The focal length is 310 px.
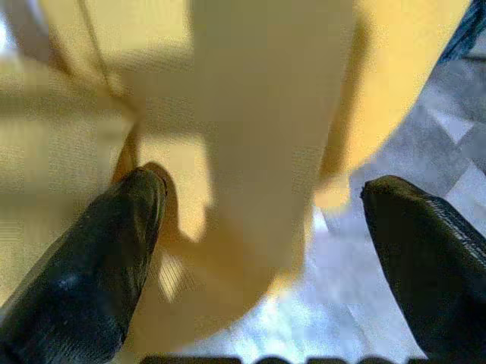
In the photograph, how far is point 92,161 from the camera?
0.273ft

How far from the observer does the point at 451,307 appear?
0.208 feet

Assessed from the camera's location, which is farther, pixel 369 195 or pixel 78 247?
pixel 369 195

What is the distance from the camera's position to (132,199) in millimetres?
78

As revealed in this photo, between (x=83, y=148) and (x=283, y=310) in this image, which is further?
(x=283, y=310)

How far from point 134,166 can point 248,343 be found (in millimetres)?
657

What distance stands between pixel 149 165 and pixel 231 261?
1.70 inches

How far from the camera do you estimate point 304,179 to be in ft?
0.315

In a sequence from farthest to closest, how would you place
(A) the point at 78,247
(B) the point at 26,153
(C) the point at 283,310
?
(C) the point at 283,310
(B) the point at 26,153
(A) the point at 78,247

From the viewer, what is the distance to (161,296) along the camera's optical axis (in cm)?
10.1

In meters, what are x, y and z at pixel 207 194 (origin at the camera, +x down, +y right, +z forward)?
(0.006, -0.012, 0.105)

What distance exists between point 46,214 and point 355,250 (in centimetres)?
72.4

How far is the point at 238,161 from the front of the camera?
0.337ft

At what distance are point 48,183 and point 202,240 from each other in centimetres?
4.8

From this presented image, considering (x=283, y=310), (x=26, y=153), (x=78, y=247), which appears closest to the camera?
(x=78, y=247)

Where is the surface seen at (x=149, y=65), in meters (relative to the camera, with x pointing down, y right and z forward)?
(-0.036, -0.030, 0.099)

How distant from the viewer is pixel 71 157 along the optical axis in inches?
3.23

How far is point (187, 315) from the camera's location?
10.3cm

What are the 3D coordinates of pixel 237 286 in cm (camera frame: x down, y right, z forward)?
(3.8, -0.2, 10.8)

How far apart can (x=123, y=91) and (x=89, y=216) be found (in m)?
0.046

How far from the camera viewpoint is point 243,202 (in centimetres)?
10.3

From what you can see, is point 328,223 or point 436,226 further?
point 328,223

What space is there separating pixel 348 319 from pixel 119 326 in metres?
0.688
